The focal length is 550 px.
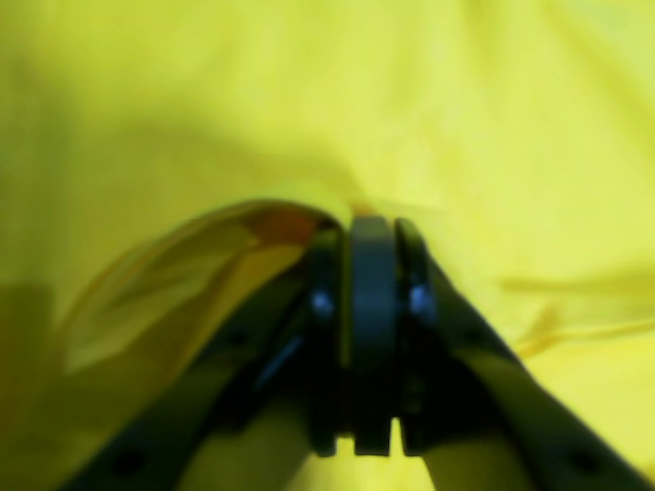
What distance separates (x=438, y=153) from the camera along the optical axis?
5.91 inches

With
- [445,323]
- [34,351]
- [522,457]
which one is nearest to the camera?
[522,457]

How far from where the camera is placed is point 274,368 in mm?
82

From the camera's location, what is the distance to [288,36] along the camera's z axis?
145 millimetres

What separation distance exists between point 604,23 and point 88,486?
0.170 meters

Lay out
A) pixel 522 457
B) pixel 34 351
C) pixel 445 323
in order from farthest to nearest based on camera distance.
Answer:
pixel 34 351, pixel 445 323, pixel 522 457

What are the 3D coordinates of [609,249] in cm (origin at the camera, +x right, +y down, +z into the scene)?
(8.2, 0.1, 15.7)

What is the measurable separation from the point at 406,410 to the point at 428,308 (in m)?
0.019

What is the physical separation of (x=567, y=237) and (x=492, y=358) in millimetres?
91

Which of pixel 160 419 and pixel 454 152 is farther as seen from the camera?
pixel 454 152

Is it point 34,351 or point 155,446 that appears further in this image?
point 34,351

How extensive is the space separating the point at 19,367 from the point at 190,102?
2.89 inches

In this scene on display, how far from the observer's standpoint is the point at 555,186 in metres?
0.155

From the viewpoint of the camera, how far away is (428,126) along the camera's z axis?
0.150m

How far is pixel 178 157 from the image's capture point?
0.138 meters

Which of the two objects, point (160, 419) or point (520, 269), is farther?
point (520, 269)

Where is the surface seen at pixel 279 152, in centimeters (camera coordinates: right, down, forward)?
(-1.2, -2.3, 14.3)

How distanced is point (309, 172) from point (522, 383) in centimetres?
8.6

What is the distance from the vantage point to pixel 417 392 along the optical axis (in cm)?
9.3

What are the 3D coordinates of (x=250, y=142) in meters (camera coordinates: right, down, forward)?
(-0.019, -0.026, 0.141)

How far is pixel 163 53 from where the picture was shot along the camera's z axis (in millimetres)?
139

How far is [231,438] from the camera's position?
2.89 inches

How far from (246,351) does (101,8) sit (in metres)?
0.100
